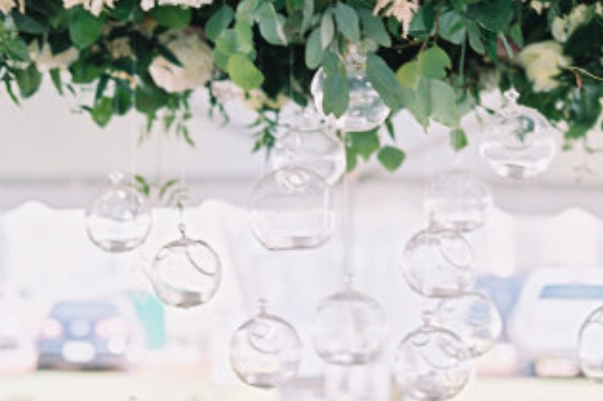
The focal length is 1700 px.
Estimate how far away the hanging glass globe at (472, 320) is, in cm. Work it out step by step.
Edges: (438, 301), (490, 350)
Real span ≈ 12.9 cm
Apparent span = sqrt((490 - 438)^2 + (350 - 301)^2) = 71 px
Depth = focal length * real span / apparent span = 1700 * 12.9 / 71 = 308.9 cm
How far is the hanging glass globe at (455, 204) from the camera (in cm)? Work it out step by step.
Edges: (425, 202), (492, 202)
Real span ≈ 12.7 cm
Apparent span = 492 - 425 = 67 px
Depth = focal length * real span / apparent span = 1700 * 12.7 / 67 = 322.2 cm
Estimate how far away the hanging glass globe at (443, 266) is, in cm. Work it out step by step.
Edges: (438, 225), (438, 299)
Real span ≈ 12.8 cm
Apparent span = 299 - 225 = 74 px
Depth = focal length * real span / apparent span = 1700 * 12.8 / 74 = 294.1 cm
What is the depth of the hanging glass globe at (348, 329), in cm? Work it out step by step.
Edges: (348, 282), (348, 367)
Real span ≈ 15.5 cm
Apparent span = 367 - 282 = 85 px
Depth = focal length * real span / apparent span = 1700 * 15.5 / 85 = 310.0 cm
